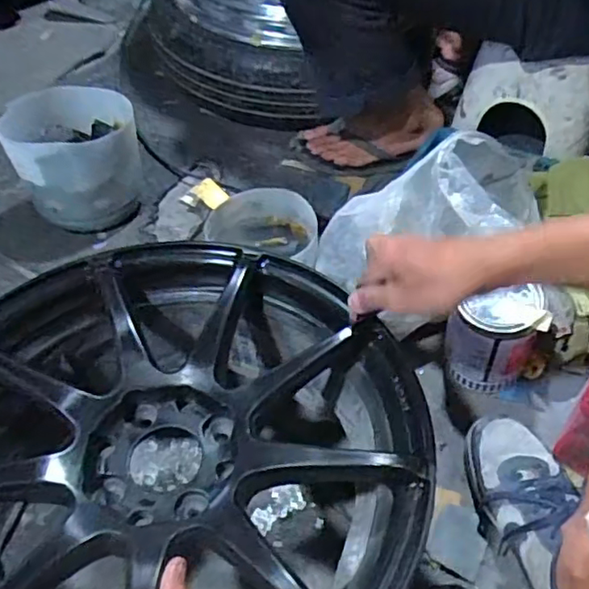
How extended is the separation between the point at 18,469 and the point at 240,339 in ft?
0.864

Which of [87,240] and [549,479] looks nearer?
[549,479]

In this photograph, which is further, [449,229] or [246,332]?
[449,229]

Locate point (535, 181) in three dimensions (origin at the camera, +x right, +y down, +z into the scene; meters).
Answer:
(0.363, -0.170, 0.891)

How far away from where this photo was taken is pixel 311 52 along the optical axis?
0.811 metres

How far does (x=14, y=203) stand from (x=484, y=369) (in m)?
0.700

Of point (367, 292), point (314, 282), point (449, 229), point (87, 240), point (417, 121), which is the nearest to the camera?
point (367, 292)

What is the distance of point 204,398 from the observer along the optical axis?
53.6 cm

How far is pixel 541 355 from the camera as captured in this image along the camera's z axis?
0.752 metres

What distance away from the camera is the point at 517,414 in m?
0.742

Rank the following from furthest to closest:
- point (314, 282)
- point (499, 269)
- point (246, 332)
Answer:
point (246, 332)
point (314, 282)
point (499, 269)

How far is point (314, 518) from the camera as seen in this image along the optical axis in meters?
0.637

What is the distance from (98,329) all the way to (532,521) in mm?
463

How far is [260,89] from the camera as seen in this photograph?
3.253 ft

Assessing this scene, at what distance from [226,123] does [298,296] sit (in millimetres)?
564

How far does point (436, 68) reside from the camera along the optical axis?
1236 millimetres

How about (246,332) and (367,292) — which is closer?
(367,292)

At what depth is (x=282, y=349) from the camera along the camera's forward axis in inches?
26.04

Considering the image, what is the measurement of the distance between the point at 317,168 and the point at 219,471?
2.072ft

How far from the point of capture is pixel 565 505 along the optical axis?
1.835 feet

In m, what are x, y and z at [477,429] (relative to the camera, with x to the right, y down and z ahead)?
(0.210, 0.156, 0.677)

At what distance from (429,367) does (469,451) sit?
0.128 metres

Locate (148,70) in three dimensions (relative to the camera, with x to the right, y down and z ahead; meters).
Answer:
(-0.264, -0.405, 1.128)
